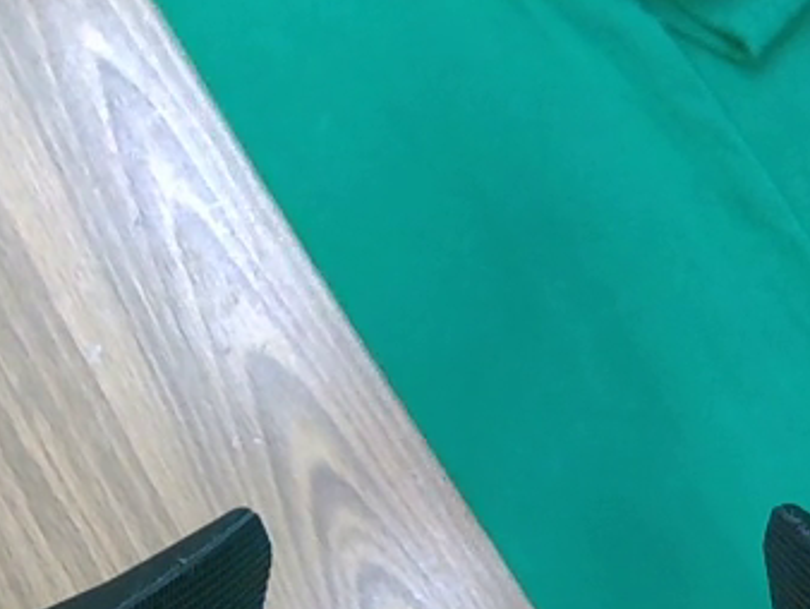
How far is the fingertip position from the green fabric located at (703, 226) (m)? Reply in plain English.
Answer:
The separation between the fingertips and the green fabric located at (703, 226) measures 0.123 m.
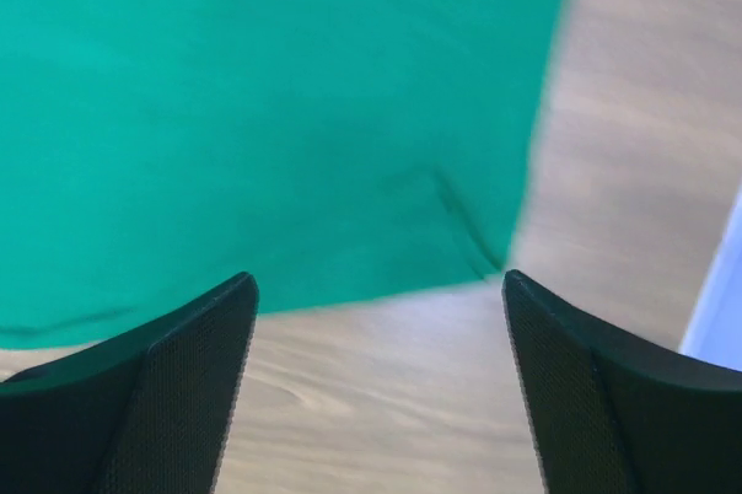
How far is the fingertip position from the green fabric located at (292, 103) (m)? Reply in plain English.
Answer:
The separation between the fingertips and the green fabric located at (292, 103) measures 0.118 m.
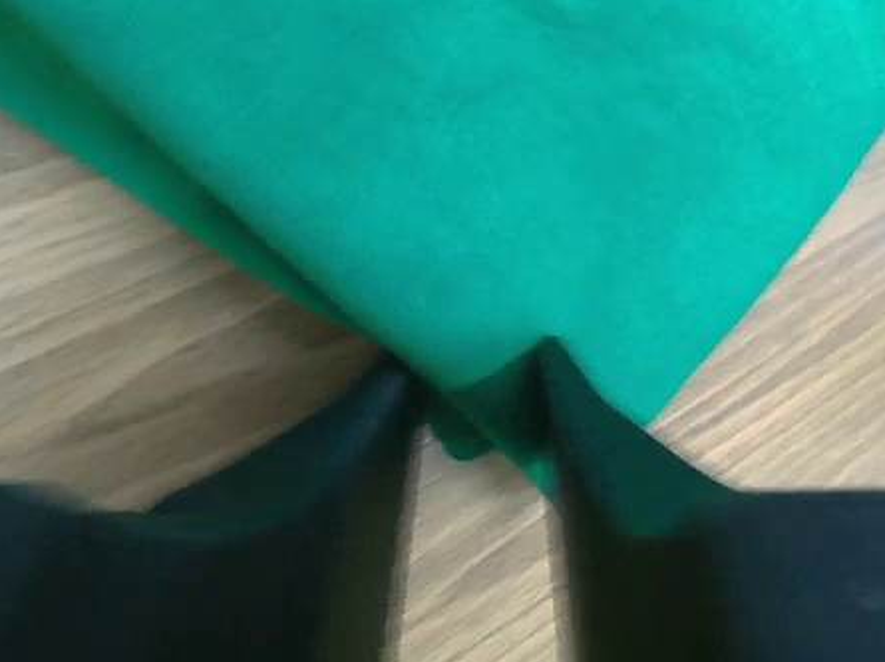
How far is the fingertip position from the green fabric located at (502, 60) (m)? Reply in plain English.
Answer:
The separation between the fingertips and the green fabric located at (502, 60) measures 0.055 m.
